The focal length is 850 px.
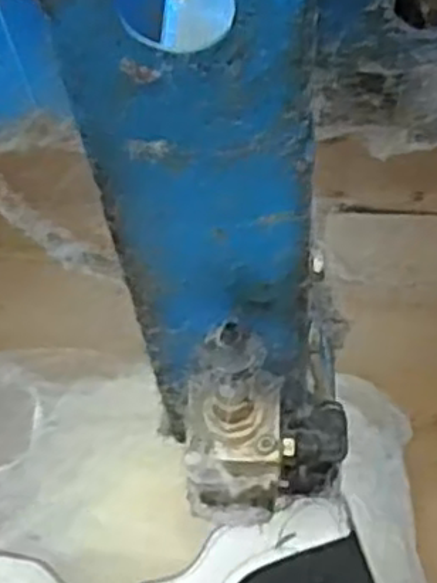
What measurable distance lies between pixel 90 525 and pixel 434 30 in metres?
0.46

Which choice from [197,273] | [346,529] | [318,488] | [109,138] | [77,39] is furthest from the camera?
[346,529]

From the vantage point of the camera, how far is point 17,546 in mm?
682

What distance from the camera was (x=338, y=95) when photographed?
462 mm

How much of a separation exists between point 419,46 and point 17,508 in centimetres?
48.1

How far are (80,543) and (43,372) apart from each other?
153 millimetres

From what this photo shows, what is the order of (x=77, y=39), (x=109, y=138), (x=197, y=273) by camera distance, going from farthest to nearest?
(x=197, y=273) > (x=109, y=138) > (x=77, y=39)

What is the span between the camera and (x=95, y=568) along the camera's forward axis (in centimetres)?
66.7

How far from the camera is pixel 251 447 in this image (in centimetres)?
31.2

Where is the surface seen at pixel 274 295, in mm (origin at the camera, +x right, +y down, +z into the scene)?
(18, 1, 277)

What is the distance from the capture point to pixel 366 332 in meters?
0.75

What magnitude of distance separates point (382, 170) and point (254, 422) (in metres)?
0.35

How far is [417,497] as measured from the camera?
664 millimetres

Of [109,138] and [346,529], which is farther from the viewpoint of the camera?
[346,529]

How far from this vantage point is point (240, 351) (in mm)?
267

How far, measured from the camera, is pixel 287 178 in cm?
22.3

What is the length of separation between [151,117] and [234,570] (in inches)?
12.17

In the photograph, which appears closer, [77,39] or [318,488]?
[77,39]

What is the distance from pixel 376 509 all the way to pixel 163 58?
0.54m

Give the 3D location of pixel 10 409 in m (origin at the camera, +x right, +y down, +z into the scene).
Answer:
(-0.177, 0.099, 0.734)

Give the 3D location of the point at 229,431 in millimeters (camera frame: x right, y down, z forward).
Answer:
(4, 50, 308)

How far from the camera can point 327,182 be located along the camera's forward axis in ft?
2.08
